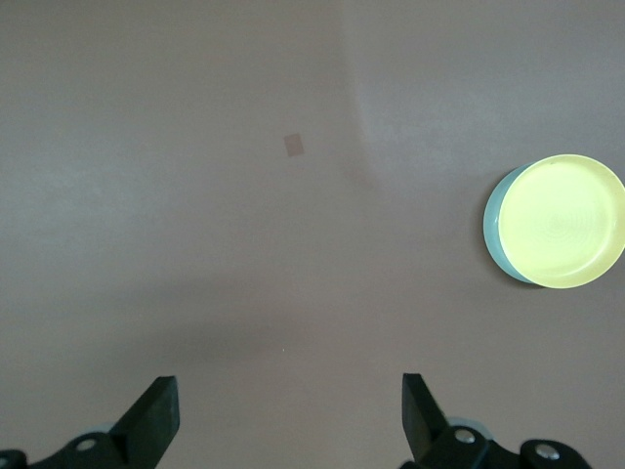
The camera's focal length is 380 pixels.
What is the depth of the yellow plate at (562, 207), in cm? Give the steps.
Real span ≈ 18.7 cm
Opposite edges: (561, 155), (561, 287)
Span in pixels = 287 − 155 = 132 px
Distance from the camera = focal length × real span ÷ span in pixels = 380 × 18.7 ÷ 132 = 53.8 cm
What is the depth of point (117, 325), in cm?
57.0
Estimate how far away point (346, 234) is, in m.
0.555
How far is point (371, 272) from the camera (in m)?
0.561
